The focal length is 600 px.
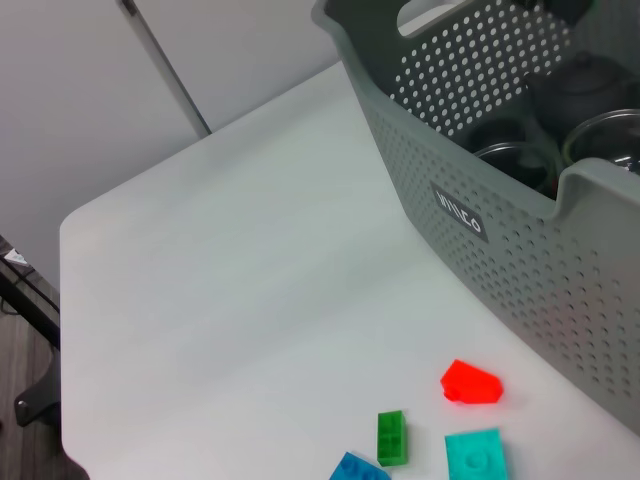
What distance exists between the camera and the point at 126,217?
0.721 metres

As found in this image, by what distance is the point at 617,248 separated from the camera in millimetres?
229

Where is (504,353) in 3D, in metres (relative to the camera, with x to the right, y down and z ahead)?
(0.115, 0.071, 0.392)

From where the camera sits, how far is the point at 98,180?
2.690 ft

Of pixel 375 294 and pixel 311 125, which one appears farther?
pixel 311 125

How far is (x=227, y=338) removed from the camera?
503 millimetres

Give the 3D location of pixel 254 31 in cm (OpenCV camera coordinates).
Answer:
(-8.9, -26.5, 76.0)

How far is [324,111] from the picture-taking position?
720 mm

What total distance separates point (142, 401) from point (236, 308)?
4.15 inches

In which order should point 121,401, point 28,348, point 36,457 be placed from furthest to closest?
1. point 28,348
2. point 36,457
3. point 121,401

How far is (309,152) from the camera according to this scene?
66.7cm

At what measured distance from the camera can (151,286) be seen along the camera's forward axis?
600 mm

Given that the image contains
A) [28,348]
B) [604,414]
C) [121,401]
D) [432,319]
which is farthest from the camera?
[28,348]

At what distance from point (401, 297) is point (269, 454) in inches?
5.83

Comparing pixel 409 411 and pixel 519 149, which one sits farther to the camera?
pixel 519 149

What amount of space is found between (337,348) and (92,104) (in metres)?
0.495

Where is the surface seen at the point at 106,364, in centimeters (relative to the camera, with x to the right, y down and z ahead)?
(-19.5, 10.7, 54.2)

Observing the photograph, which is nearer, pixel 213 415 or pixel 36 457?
pixel 213 415

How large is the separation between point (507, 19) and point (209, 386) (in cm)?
38.9

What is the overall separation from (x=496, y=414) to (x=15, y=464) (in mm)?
1614

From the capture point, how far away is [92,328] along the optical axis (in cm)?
58.8

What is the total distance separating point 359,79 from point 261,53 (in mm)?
427

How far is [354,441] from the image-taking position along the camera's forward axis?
1.273 ft
